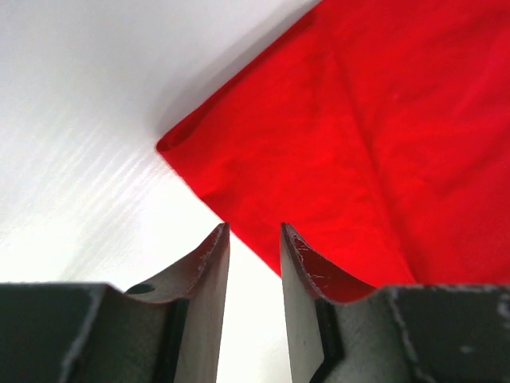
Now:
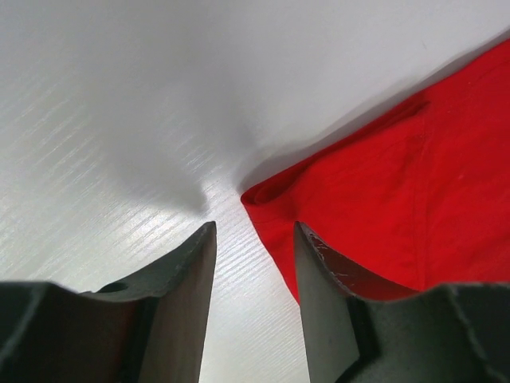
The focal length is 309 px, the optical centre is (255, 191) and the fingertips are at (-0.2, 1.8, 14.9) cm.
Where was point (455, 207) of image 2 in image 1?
[401, 130]
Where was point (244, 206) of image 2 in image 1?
[160, 154]
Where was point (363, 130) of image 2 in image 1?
[260, 57]
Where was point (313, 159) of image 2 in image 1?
[220, 95]
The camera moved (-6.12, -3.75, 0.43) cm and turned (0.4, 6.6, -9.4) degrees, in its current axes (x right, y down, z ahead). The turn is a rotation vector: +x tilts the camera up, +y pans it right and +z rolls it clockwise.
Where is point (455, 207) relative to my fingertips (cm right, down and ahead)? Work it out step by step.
Match in image 1: (401, 130)
Lens distortion: small
Without the rotation = (401, 130) rotated by (-0.4, -6.6, 9.4) degrees = (367, 156)
Parallax in x = 367 − 455 = -88 px
Pixels from centre = 367 − 255 = 112 px
Depth = (focal length × move right − pixels from centre × move ahead) / parallax = (309 × (-6.12) − 112 × 0.43) / (-88) = (-1891.08 − 48.16) / (-88) = -1939.24 / (-88) = 22.0 cm
Right of the camera ≈ 14.5 cm
Down from the camera ≈ 1.2 cm
From the fingertips = (right, down, depth) − fingertips = (14.5, 1.2, 22.0) − (-0.2, 1.8, 14.9) = (14.7, -0.6, 7.1) cm
Between the fingers? no
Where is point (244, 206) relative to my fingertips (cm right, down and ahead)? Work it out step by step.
Match in image 1: (160, 154)
Lens distortion: small
Without the rotation = (160, 154) rotated by (-0.4, -6.6, 9.4) degrees = (127, 136)
Parallax in x = 127 − 244 = -117 px
Pixels from centre = 127 − 255 = -128 px
Depth = (focal length × move right − pixels from centre × move ahead) / parallax = (309 × (-6.12) − (-128) × 0.43) / (-117) = (-1891.08 − (-55.04)) / (-117) = -1836.04 / (-117) = 15.7 cm
Right of the camera = (x − centre x) × depth / focal length = (244 − 255) × 15.7 / 309 = -0.6 cm
Down from the camera = (y − centre y) × depth / focal length = (206 − 191) × 15.7 / 309 = 0.8 cm
From the fingertips = (right, down, depth) − fingertips = (-0.6, 0.8, 15.7) − (-0.2, 1.8, 14.9) = (-0.4, -1.0, 0.8) cm
Between the fingers? maybe
